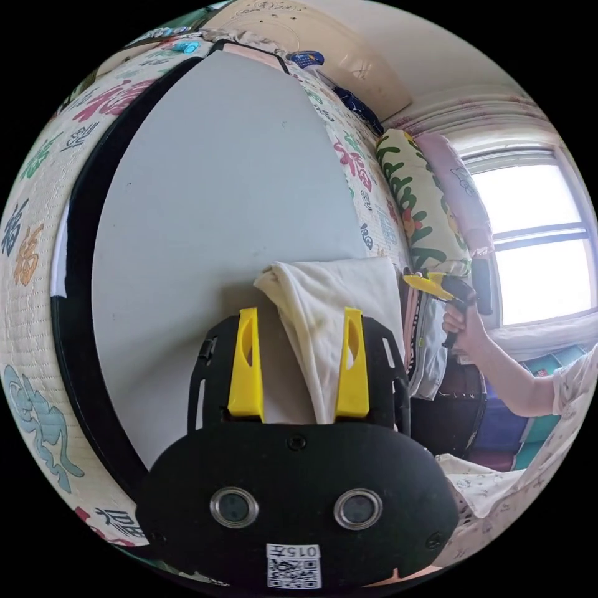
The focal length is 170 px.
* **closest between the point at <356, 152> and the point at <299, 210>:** the point at <299, 210>
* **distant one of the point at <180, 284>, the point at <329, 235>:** the point at <329, 235>
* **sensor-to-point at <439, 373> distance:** 68.5 cm
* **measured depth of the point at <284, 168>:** 28.5 cm
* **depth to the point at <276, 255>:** 25.7 cm
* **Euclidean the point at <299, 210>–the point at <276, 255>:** 11.8 cm
